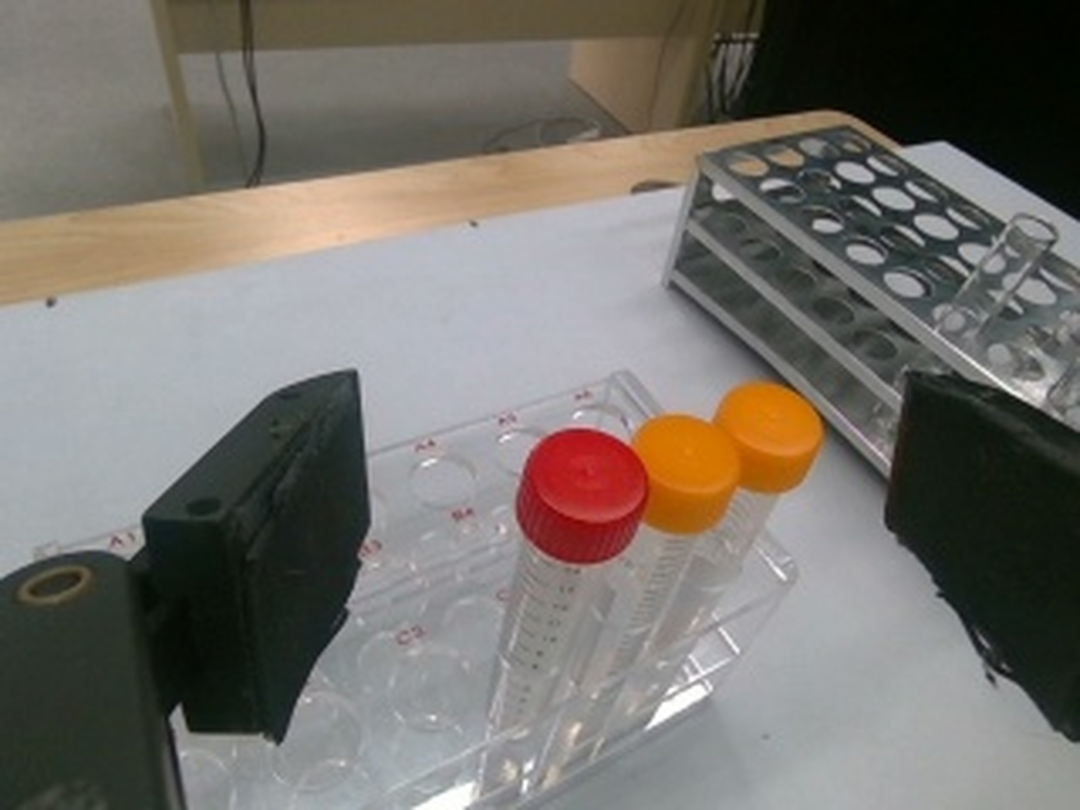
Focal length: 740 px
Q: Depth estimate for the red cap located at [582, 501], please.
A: Roughly 11.5 centimeters.
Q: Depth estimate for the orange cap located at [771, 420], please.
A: Roughly 14.1 centimeters.
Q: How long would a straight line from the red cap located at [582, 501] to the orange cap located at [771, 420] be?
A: 4.7 centimeters
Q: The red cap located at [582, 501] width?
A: 2.1 centimeters or so.
